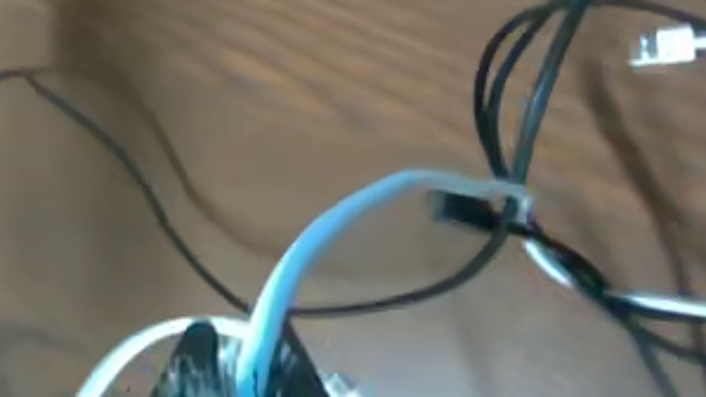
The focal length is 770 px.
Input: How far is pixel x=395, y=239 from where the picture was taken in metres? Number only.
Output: 0.397
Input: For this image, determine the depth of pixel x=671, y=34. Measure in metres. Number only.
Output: 0.365
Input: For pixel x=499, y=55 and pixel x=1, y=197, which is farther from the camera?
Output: pixel x=1, y=197
